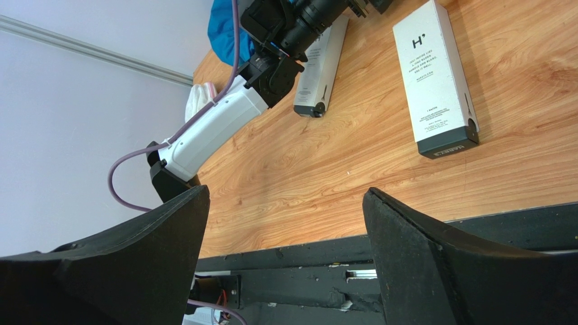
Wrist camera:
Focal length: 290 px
The camera sees point <246, 178> at a depth of 697 mm.
The distance from the camera to point <464, 109> is 303 mm.
The distance from the camera to point <115, 305> is 72 mm.
Point <47, 29> sits 890 mm from the camera.
Point <360, 221> has a depth from the camera of 419 mm.
Of point <155, 155> and point <246, 213>, the one with the larger depth is point <246, 213>.
